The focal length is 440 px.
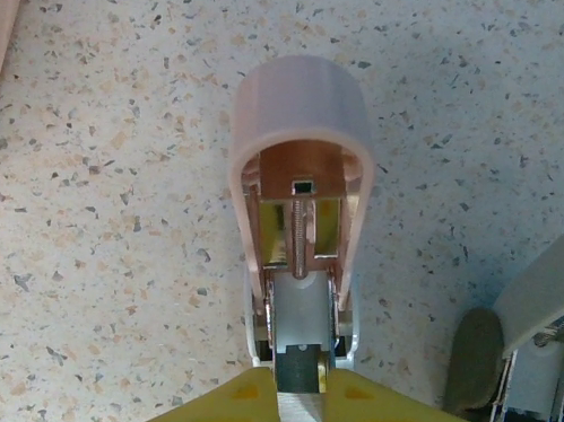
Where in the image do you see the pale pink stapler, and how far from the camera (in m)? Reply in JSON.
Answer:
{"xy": [297, 125], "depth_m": 0.067}

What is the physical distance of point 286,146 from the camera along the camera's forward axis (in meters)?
0.081

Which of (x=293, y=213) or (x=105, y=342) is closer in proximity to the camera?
(x=293, y=213)

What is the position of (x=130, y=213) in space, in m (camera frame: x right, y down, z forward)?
(-0.044, 0.001, 0.131)

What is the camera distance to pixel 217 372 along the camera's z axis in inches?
4.91

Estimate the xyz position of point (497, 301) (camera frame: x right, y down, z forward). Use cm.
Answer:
(5.5, 2.3, 10.9)

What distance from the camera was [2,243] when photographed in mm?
131

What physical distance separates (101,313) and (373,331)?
7.9cm

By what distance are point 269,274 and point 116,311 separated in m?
0.051

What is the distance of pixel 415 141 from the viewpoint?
0.436ft

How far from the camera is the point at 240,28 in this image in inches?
5.45

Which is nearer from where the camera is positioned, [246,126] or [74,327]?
[246,126]

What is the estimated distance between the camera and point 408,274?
0.419 feet

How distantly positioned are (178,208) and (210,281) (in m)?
0.024

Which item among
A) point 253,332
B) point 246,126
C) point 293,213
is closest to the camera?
point 246,126

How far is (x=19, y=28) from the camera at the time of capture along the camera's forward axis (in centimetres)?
13.9

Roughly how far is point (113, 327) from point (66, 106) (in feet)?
0.222

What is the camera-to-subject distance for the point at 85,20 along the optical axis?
0.457ft
